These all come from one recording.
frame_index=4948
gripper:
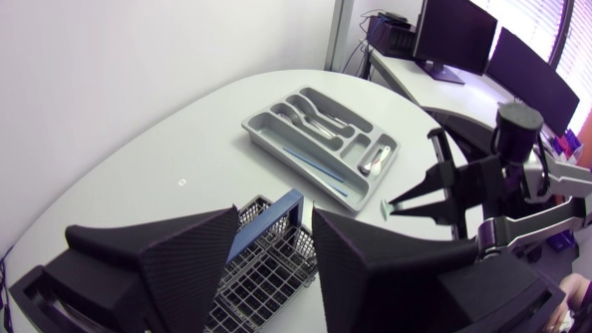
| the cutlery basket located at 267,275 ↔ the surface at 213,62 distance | 69 cm |
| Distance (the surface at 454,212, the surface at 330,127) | 47 cm |
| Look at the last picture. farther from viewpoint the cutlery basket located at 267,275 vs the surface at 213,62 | The surface at 213,62 |
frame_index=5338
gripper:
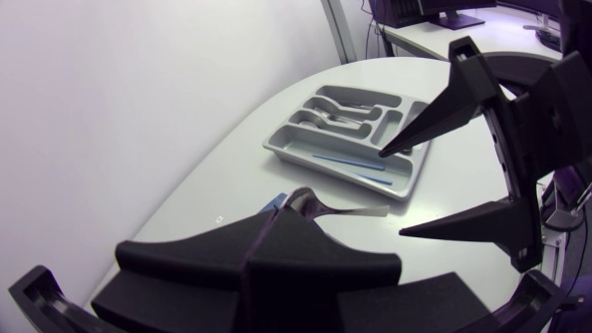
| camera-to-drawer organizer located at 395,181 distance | 41 cm |
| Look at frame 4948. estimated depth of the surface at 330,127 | 64 cm |
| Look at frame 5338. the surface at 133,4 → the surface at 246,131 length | 57 cm |
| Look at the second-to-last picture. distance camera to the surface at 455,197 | 22 cm |
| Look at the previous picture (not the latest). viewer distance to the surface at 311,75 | 87 cm |
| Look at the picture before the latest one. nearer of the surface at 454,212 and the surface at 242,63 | The surface at 454,212 |
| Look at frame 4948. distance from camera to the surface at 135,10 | 36 cm |
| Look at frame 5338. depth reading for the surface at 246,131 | 74 cm |
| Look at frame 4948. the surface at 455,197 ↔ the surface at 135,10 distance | 74 cm |
